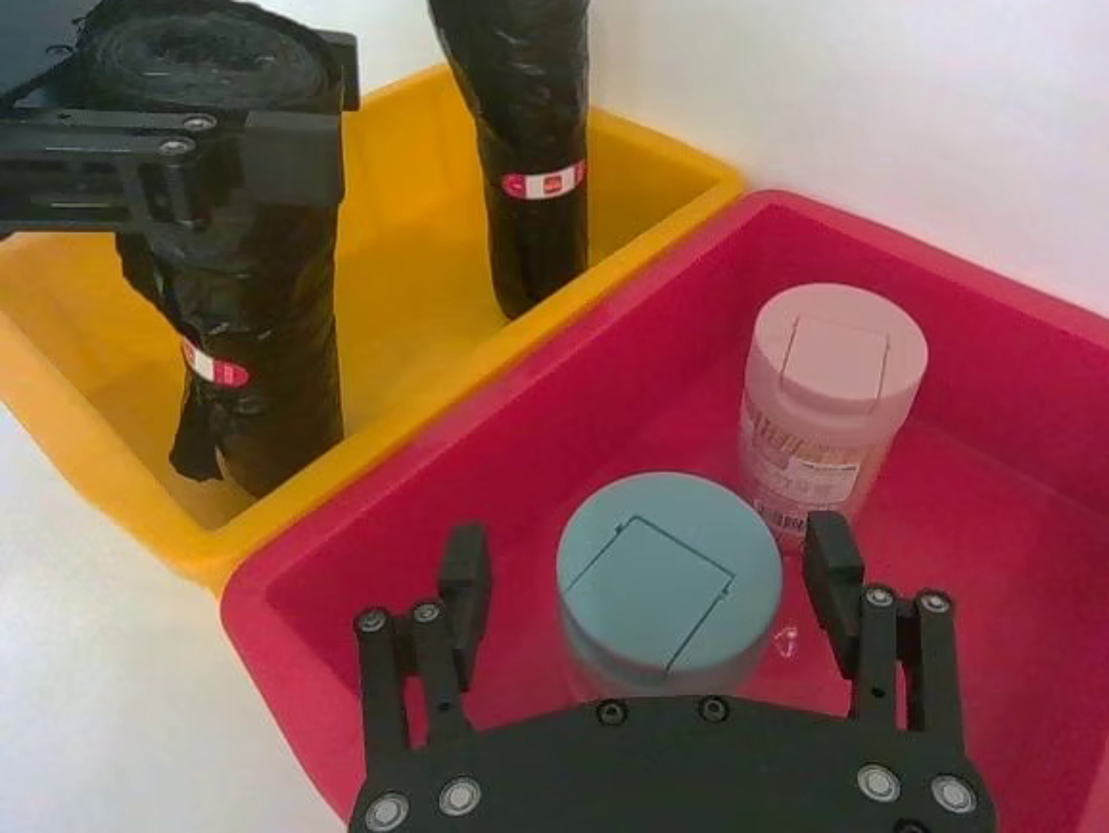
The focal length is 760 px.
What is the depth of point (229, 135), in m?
0.142
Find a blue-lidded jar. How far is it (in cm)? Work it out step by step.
Location: (662, 613)
Edges: (559, 583), (781, 583)
Span in the image = 781 − 559 = 222 px
Real span ≈ 4.5 cm
Depth = focal length × real span / span in the image = 760 × 4.5 / 222 = 15.4 cm
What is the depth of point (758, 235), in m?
0.284
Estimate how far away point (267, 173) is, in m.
0.148
